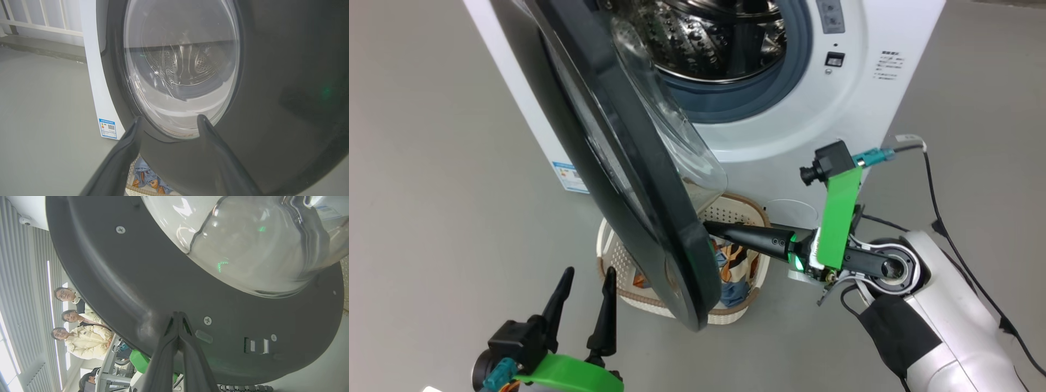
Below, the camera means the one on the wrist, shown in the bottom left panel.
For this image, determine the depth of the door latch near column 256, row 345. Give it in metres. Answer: ~0.112 m.
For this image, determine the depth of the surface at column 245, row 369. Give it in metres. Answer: ~0.102 m.
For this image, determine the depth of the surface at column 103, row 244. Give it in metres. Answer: ~0.101 m.
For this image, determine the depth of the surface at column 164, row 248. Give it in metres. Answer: ~0.121 m.
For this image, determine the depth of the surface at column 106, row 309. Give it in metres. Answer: ~0.092 m.
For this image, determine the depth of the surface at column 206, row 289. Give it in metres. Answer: ~0.119 m.
